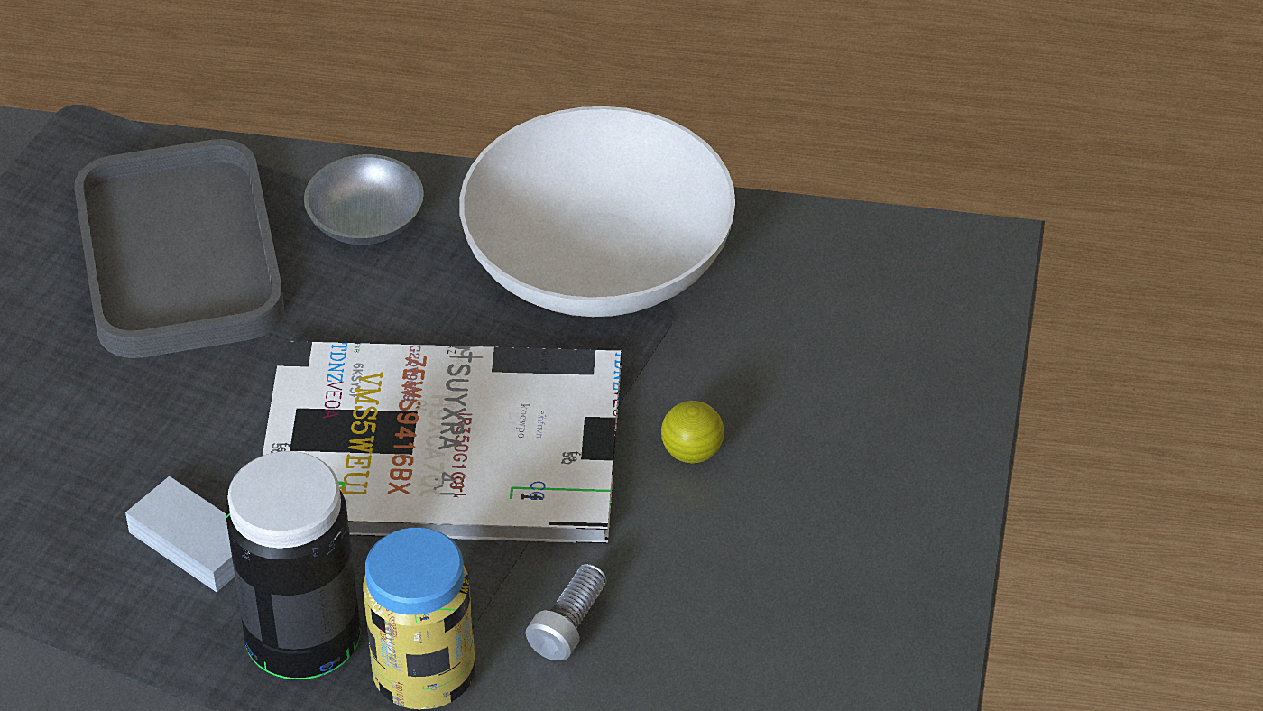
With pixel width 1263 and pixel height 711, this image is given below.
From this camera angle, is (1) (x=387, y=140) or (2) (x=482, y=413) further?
(1) (x=387, y=140)

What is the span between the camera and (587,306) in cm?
228.1

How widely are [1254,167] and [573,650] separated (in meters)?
1.404

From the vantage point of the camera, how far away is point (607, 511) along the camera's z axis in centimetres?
220.3

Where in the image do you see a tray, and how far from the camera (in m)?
(178, 248), 2.381 m

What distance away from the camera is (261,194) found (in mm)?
2391

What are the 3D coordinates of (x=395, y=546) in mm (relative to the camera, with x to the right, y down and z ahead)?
(-138, 112, 2066)

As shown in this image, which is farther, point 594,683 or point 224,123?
point 224,123

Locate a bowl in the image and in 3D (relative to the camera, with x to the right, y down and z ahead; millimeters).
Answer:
(364, 198), at (-183, -107, 2410)

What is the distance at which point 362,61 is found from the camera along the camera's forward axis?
11.348ft

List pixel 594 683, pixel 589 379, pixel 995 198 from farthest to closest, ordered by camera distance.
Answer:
pixel 995 198, pixel 589 379, pixel 594 683

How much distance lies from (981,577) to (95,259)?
0.642 meters

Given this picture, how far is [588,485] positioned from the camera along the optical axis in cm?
221.7

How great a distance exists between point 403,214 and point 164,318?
0.180 meters

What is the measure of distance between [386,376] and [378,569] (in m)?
0.254

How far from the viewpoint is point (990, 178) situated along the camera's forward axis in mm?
3335

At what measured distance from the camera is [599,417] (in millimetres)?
2256

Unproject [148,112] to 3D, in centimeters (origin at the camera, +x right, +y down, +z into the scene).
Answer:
(-46.8, -23.5, 341.4)

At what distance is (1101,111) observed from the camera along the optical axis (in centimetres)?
339.5
